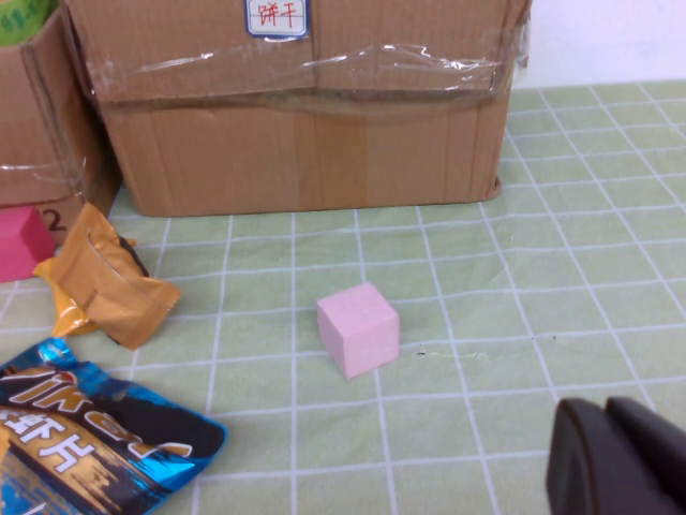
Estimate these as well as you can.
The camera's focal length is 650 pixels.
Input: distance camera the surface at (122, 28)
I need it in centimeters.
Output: 41.0
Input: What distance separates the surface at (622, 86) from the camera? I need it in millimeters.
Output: 683
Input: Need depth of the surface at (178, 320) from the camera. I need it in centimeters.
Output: 42.3
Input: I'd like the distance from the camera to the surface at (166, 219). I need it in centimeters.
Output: 51.3
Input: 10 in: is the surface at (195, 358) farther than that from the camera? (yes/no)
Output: Yes.
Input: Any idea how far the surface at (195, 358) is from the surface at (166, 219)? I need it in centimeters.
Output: 15.8
